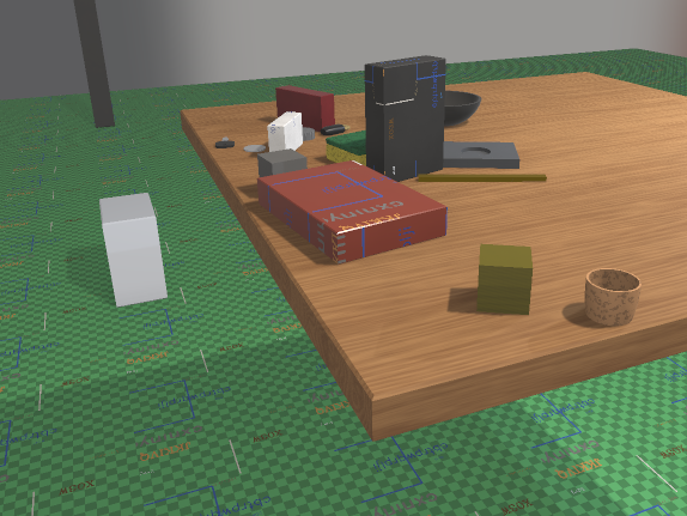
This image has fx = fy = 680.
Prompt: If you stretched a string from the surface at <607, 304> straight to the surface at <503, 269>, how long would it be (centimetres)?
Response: 7

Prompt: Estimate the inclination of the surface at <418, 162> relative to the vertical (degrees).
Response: 0

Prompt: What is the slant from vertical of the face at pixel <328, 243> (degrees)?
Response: 0

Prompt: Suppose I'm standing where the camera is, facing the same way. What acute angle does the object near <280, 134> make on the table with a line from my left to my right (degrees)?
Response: 77

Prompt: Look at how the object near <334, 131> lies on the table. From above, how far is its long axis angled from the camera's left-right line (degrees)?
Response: 39

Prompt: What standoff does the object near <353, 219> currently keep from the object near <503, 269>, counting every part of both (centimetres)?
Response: 8

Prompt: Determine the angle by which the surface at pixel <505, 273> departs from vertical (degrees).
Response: 1

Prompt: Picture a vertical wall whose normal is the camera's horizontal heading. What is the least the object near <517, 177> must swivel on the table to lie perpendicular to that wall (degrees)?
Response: 85

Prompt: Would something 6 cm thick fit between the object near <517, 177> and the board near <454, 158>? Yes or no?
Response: no

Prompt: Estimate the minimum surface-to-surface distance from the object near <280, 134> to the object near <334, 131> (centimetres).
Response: 4

